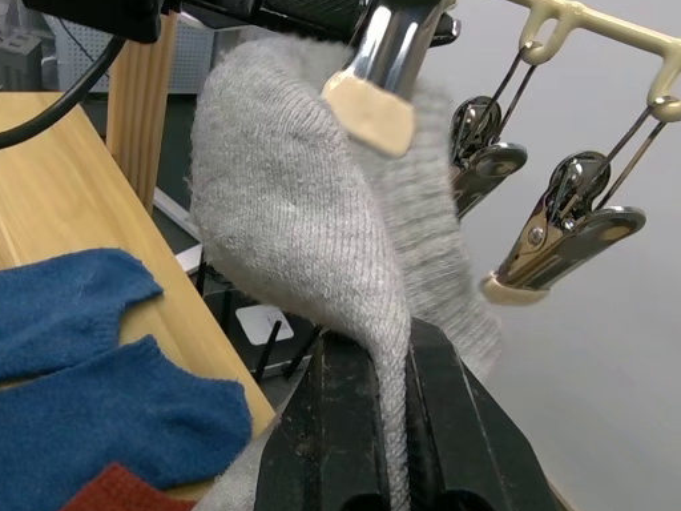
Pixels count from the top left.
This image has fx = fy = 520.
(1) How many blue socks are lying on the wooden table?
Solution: There are two blue socks on the table.
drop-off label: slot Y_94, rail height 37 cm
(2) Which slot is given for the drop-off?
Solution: The drop-off slot is Y_94.
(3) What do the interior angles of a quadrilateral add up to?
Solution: 360 degrees
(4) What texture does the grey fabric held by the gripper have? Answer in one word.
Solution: Ribbed
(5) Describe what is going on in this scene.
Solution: A dark gripper is holding grey knitted fabric that looks like a sock, close to a hanger with metal clips. To the left, blue socks and a bit of reddish fabric lie on a light wooden table. A plain pale wall is on the right.
(6) Seen from the camera, which is farther off, the surface at [240, 421] or the surface at [431, 178]? Tell me briefly.
Solution: The surface at [240, 421], by depth.
(7) In this image, which is closer: the surface at [48, 457] or the grey sock near [306, 216]? Answer in a sentence.
Solution: The grey sock near [306, 216] is nearer the lens.
